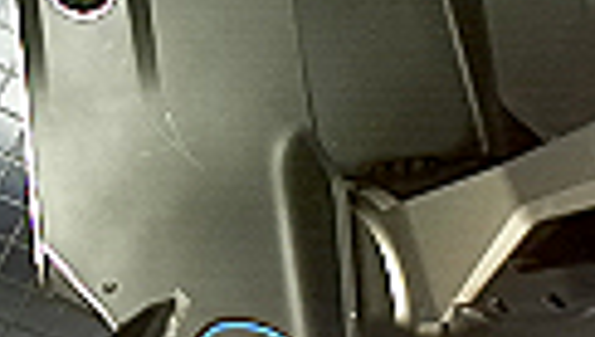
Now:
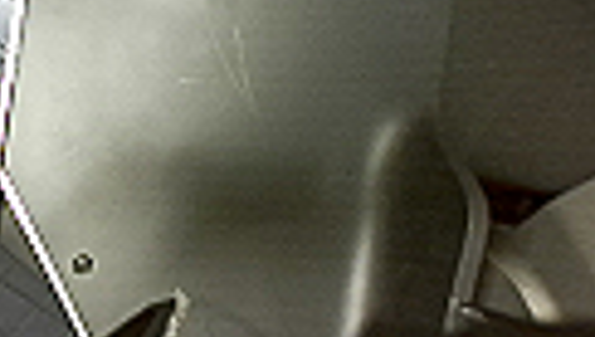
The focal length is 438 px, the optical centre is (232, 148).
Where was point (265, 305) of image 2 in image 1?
[234, 282]
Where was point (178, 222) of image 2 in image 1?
[162, 244]
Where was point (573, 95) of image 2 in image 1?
[410, 84]
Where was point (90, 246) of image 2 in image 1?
[111, 275]
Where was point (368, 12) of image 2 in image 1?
[248, 77]
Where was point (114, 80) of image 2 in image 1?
[98, 167]
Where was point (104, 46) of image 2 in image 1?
[87, 148]
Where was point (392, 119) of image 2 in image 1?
[283, 140]
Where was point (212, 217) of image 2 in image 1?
[183, 235]
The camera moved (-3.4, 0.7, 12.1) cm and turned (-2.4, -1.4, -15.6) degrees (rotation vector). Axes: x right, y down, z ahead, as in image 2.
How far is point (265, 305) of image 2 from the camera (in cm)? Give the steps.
Same point in image 1: (234, 282)
Lens distortion: small
With the camera's turn undone = (234, 282) rotated by (2.4, 1.4, 15.6) degrees = (211, 259)
Parallax in x = 211 − 265 = -54 px
Pixels from centre = 211 − 232 = -21 px
Depth = (focal length × move right − pixels from centre × move ahead) ÷ parallax = (438 × (-3.4) − (-21) × 12.1) ÷ (-54) = (-1489.2 − (-254.1)) ÷ (-54) = -1235.1 ÷ (-54) = 22.9 cm
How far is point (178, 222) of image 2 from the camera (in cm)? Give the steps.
Same point in image 1: (162, 244)
Lens distortion: small
With the camera's turn undone = (162, 244) rotated by (2.4, 1.4, 15.6) degrees = (153, 204)
Parallax in x = 153 − 178 = -25 px
Pixels from centre = 153 − 232 = -79 px
Depth = (focal length × move right − pixels from centre × move ahead) ÷ parallax = (438 × (-3.4) − (-79) × 12.1) ÷ (-25) = (-1489.2 − (-955.9)) ÷ (-25) = -533.3 ÷ (-25) = 21.3 cm
